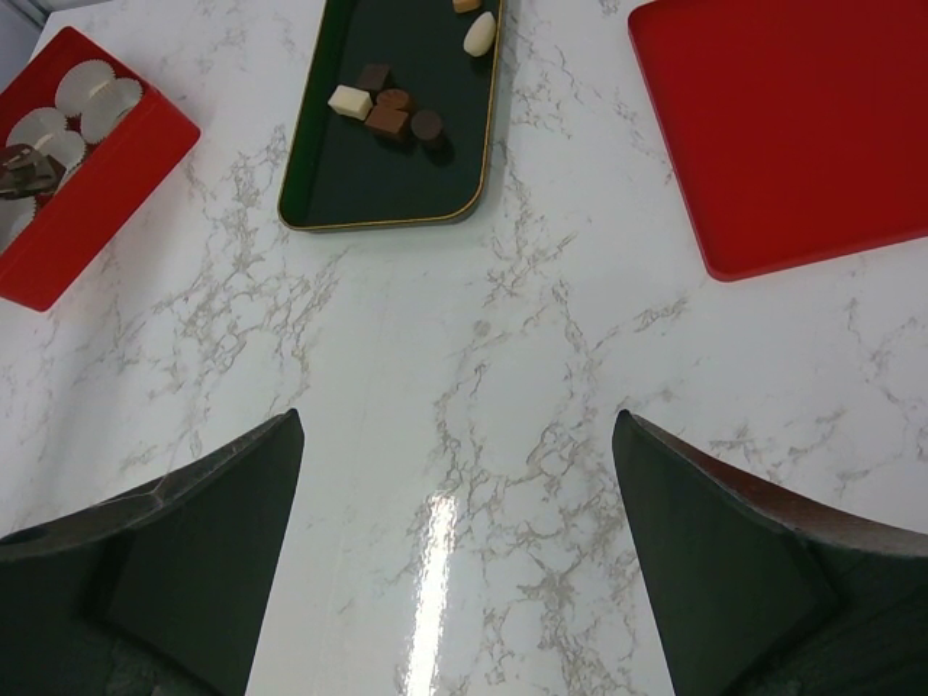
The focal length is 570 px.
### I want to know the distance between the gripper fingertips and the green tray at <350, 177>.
~15.5 inches

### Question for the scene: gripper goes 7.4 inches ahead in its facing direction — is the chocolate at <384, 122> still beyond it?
yes

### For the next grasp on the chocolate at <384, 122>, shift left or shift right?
left

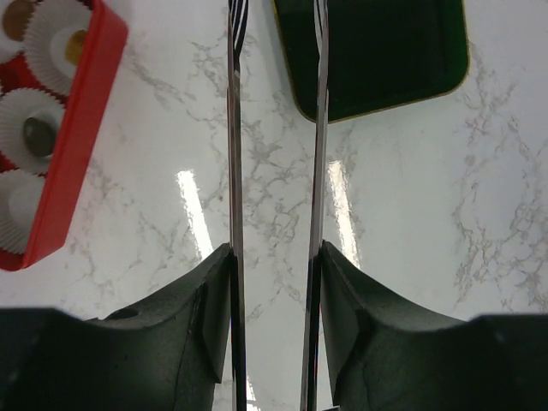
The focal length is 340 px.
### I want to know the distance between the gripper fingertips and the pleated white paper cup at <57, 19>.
~11.8 inches

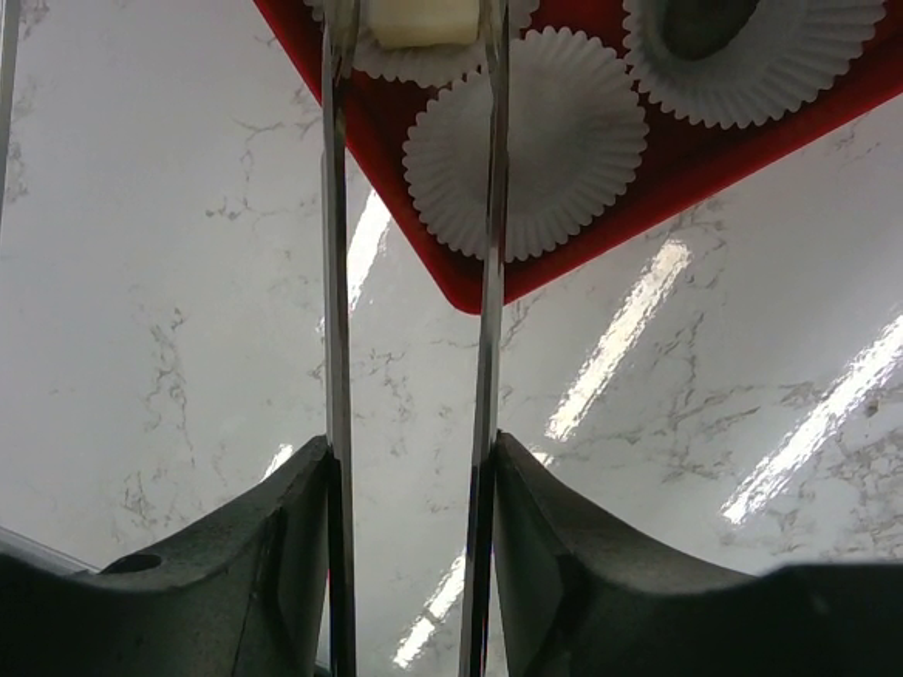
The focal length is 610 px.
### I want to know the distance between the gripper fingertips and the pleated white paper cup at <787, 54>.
~6.6 inches

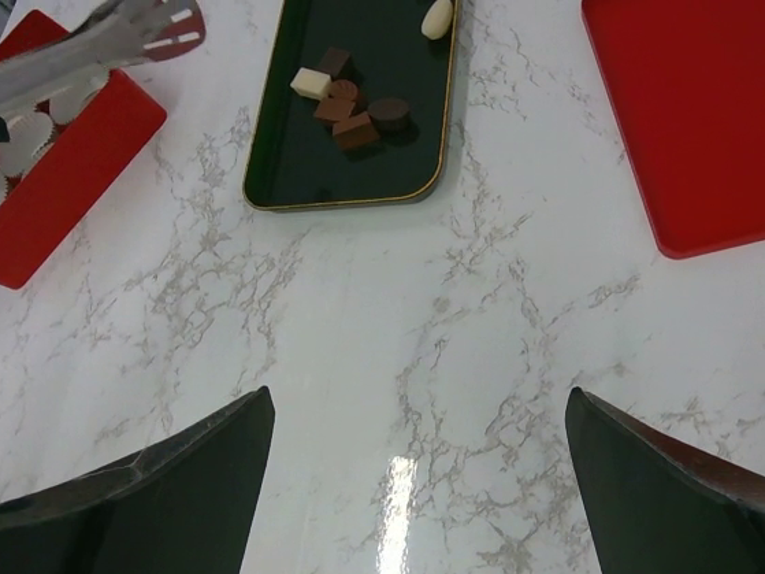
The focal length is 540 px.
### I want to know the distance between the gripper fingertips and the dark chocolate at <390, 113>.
~14.1 inches

